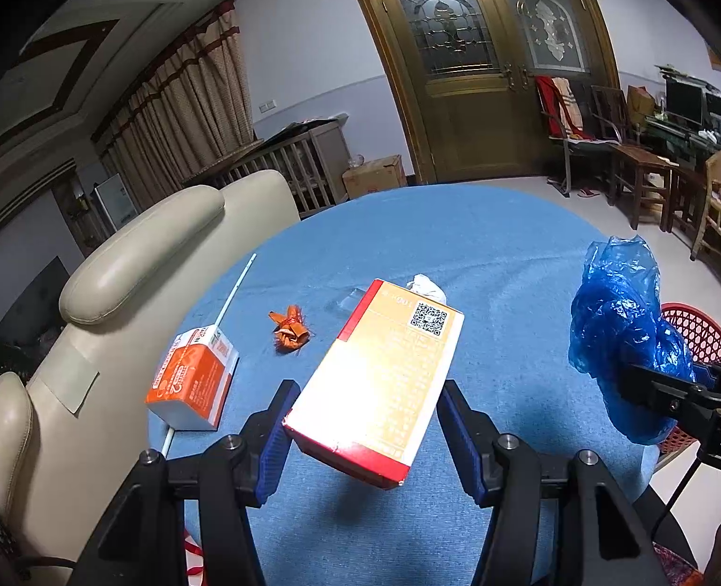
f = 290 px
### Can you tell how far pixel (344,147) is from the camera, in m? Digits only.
2.398

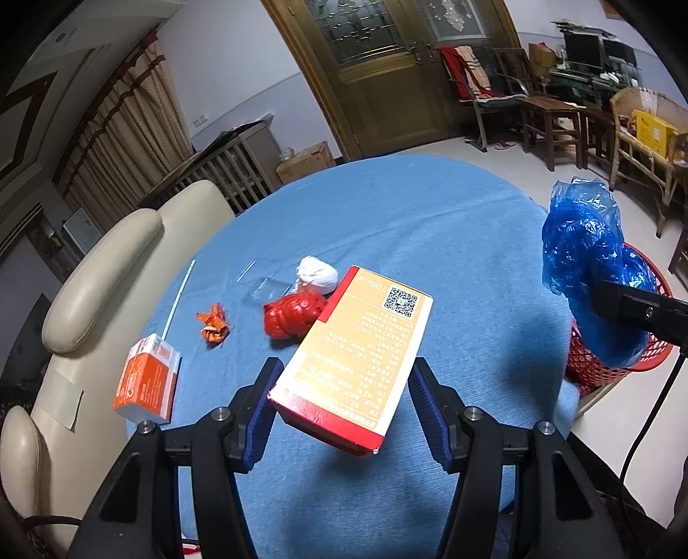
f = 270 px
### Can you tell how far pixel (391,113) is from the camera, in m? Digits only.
2.100

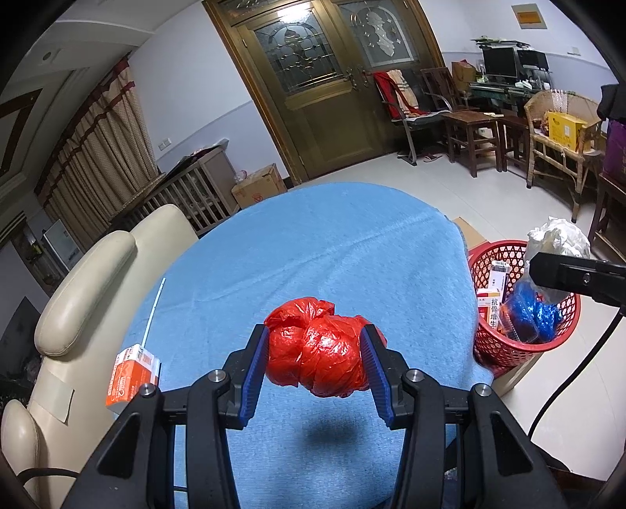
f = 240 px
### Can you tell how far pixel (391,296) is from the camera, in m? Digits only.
0.326

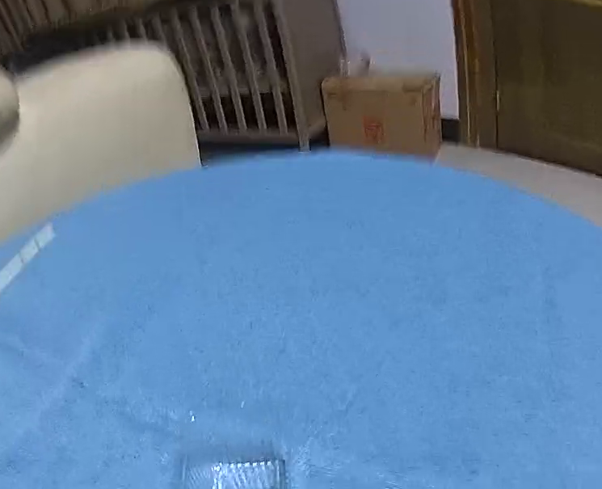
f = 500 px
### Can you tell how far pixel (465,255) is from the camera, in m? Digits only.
0.440

